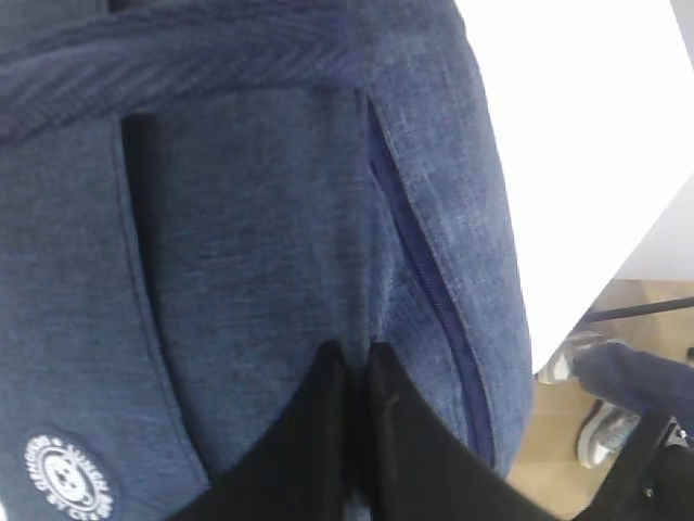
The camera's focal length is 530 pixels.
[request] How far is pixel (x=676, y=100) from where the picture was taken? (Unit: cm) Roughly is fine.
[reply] around 60 cm
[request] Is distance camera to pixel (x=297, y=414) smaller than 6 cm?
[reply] no
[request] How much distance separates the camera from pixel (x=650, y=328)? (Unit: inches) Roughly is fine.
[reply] around 62 in
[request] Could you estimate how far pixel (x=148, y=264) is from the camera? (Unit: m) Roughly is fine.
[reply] around 0.12 m
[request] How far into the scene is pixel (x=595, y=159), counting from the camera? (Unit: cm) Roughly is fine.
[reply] around 52 cm
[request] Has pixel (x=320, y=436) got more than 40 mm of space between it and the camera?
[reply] yes
